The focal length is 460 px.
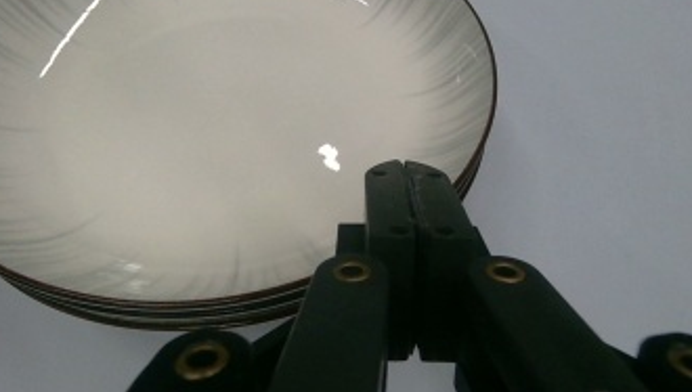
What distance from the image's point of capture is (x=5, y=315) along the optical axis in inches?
5.63

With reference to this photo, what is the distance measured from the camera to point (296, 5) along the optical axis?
0.694 feet

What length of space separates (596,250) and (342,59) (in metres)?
0.127

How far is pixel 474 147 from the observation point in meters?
0.144

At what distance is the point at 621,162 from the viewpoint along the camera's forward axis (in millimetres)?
188

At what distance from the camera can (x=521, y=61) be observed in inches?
8.75

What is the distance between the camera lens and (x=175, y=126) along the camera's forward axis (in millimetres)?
179

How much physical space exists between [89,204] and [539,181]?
0.167 m

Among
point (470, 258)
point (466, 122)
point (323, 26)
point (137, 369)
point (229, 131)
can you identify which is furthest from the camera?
point (323, 26)

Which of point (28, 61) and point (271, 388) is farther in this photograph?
point (28, 61)

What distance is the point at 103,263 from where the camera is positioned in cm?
13.7

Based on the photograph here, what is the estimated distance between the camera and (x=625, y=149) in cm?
19.2

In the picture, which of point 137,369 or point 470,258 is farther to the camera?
point 137,369

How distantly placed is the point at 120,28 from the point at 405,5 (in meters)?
0.121

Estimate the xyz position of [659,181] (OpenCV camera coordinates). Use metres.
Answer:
(0.130, -0.006, 0.182)

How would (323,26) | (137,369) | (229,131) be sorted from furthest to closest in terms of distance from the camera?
(323,26) → (229,131) → (137,369)

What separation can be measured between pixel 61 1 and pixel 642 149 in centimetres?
24.8

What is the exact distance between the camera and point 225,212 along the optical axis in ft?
0.522

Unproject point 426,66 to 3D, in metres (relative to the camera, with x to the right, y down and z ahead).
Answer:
(0.033, -0.052, 0.182)

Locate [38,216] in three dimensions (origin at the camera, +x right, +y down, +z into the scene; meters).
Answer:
(-0.092, 0.006, 0.140)

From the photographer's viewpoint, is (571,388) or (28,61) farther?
(28,61)

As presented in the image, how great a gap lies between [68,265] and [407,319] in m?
0.097

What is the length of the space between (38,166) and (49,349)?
6.2 cm
